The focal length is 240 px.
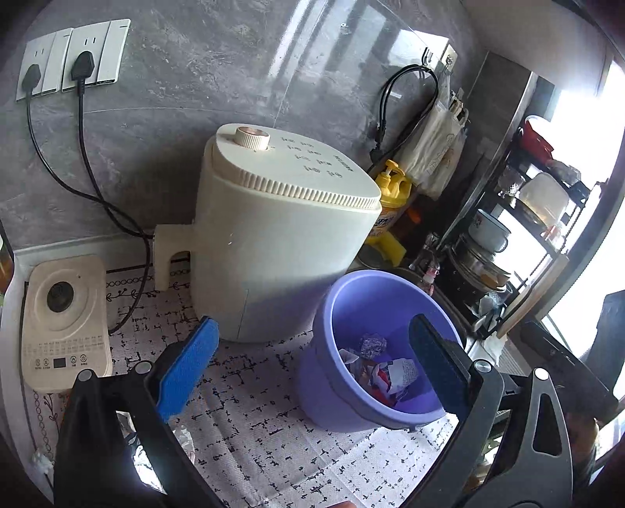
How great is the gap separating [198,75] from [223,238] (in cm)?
23.7

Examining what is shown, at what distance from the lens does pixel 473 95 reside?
529mm

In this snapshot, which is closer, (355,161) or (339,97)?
(339,97)

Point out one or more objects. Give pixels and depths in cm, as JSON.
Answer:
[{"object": "foil ball", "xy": [373, 345], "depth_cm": 32.8}, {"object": "purple plastic bucket", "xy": [343, 313], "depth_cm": 31.2}, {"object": "cream air fryer", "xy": [281, 235], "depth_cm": 20.7}]

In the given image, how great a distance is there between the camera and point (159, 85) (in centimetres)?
21.1

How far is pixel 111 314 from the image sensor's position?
0.262 meters

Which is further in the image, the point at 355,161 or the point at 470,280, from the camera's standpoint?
the point at 470,280

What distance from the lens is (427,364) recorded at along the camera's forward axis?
3.53 inches

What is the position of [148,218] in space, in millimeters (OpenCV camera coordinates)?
(-275, -54, 335)

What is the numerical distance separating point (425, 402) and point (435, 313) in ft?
0.402

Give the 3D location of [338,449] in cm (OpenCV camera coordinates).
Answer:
(3.7, 27.4, 24.7)

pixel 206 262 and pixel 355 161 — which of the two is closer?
pixel 206 262

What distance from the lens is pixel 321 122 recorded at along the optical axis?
40.0cm

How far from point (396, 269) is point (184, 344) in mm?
632

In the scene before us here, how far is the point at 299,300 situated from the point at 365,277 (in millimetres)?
84

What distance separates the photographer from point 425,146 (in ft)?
1.641

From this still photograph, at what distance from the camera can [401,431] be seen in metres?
0.288

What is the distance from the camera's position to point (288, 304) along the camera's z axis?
0.280 m
